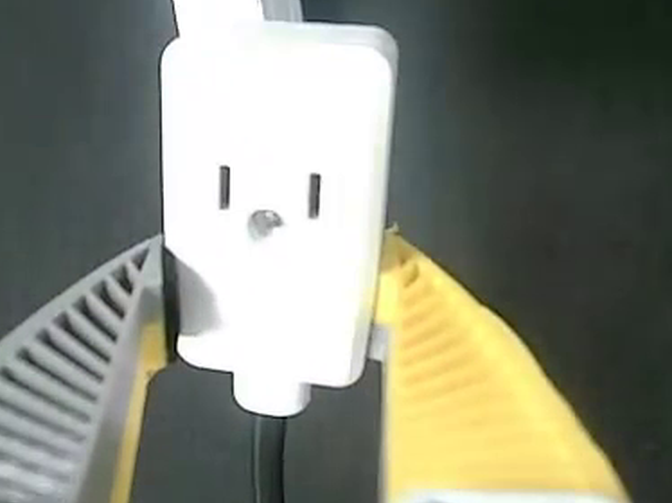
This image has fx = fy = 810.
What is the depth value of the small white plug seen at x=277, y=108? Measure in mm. 111
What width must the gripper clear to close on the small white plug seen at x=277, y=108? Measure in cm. 3.2
